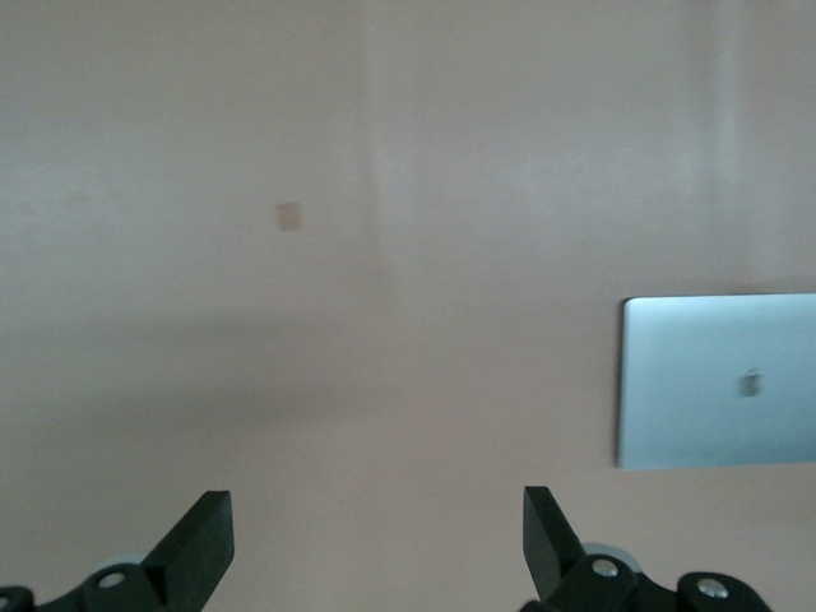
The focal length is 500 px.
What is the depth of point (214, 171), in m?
0.524
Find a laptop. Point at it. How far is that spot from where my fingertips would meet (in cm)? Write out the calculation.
Where the fingertips would meet: pixel (380, 498), depth ≈ 16.4 cm
Laptop: pixel (718, 369), depth ≈ 58.3 cm
Forward = object depth - fingertip depth = 58.3 - 16.4 = 41.9 cm
Right of the fingertips ≈ 37.5 cm
Down from the fingertips ≈ 0.6 cm
Distance = √(forward² + right² + down²) = √(41.9² + 37.5² + 0.6²) = 56.2 cm
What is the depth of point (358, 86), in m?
0.518
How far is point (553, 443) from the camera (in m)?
0.589
